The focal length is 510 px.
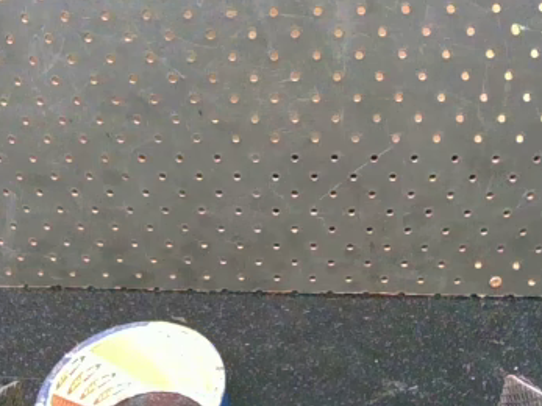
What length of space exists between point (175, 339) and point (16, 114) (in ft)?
0.626

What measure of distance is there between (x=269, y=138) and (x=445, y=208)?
125mm

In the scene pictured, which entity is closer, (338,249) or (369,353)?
(369,353)

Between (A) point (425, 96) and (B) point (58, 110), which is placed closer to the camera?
(A) point (425, 96)

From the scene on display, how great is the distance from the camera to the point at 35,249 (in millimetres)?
378

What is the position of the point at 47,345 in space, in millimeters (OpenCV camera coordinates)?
(-149, 95, 333)

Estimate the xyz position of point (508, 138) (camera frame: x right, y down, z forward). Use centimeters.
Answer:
(14.6, -4.0, 31.9)

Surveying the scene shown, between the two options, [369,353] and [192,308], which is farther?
[192,308]

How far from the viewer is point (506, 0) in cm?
29.1

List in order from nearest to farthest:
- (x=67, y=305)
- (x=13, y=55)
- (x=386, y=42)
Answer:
(x=386, y=42) < (x=13, y=55) < (x=67, y=305)

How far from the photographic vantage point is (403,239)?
0.351 meters

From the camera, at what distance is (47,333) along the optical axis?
0.344 metres

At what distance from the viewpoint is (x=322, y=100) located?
0.319 meters

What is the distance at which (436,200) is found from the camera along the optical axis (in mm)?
338

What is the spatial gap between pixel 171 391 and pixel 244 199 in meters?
0.132

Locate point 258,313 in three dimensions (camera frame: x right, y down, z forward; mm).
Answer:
(-9, 78, 357)

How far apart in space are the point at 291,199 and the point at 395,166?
71 mm

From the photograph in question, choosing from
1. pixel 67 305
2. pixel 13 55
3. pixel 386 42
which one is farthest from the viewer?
pixel 67 305

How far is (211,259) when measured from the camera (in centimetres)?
37.0

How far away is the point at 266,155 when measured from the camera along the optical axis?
33.5cm

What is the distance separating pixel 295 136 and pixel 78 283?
202mm

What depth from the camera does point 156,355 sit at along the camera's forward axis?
0.282 metres

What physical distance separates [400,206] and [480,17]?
121 millimetres
